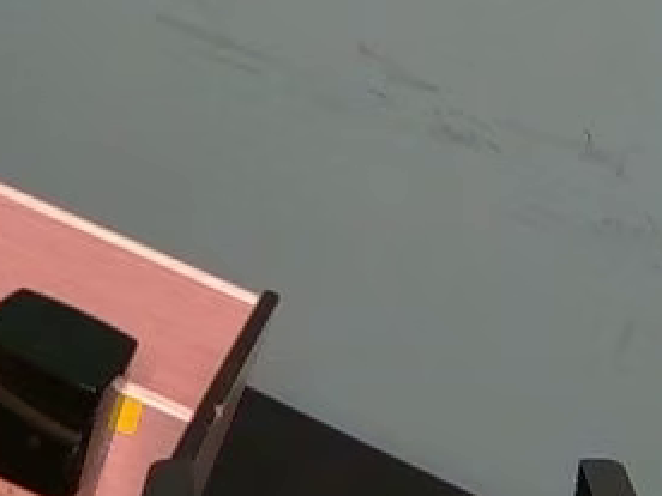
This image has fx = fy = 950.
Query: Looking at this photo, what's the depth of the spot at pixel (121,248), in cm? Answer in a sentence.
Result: Looking through the camera, the spot at pixel (121,248) is about 31 cm away.
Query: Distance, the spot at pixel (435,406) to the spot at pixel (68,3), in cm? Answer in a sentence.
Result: The straight-line distance between the spot at pixel (435,406) and the spot at pixel (68,3) is 27 cm.
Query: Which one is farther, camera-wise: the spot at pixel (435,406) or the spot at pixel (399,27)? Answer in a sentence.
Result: In terms of distance to the camera, between the spot at pixel (435,406) and the spot at pixel (399,27) the larger belongs to the spot at pixel (435,406).
